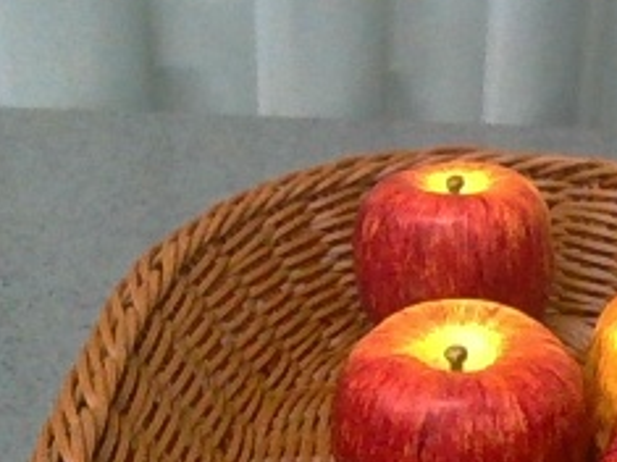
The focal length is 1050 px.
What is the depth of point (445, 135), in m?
0.65
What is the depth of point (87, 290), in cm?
45.5
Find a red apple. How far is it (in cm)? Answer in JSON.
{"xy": [450, 229], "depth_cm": 33.9}
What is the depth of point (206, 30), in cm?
66.7
